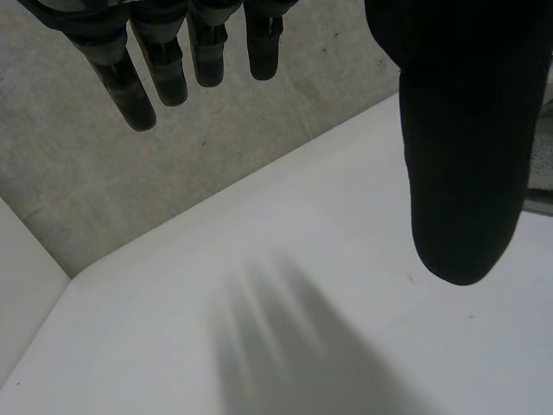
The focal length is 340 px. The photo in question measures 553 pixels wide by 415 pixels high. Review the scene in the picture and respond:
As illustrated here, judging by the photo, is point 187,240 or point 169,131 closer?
point 187,240

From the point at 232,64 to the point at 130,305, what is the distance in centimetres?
47.1

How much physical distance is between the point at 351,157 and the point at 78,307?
47.1 cm

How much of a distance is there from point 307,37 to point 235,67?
15.9cm

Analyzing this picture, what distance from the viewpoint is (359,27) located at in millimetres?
701

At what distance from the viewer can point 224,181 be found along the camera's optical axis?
702 millimetres

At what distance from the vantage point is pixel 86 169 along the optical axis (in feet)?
2.051

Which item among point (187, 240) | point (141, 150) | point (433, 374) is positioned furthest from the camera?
point (141, 150)

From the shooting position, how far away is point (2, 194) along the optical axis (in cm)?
59.6

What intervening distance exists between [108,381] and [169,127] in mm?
470

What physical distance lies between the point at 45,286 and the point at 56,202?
0.156 metres

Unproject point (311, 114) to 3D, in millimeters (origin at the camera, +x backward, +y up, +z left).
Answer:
(-719, 203, -72)

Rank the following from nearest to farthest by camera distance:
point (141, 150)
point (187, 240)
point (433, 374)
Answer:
point (433, 374) → point (187, 240) → point (141, 150)

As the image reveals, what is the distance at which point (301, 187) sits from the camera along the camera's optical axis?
52.4 cm

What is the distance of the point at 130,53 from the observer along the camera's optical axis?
1.953 ft

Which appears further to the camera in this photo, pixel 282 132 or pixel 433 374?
pixel 282 132

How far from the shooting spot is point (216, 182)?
2.293 feet

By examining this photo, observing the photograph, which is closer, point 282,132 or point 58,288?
point 58,288

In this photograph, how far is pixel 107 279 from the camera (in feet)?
1.811

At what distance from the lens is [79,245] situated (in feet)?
2.145

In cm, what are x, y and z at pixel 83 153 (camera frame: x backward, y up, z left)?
(-61.7, 10.4, 35.5)

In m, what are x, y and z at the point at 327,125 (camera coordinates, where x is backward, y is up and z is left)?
(-0.734, 0.183, -0.108)

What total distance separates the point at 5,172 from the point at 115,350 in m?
0.452
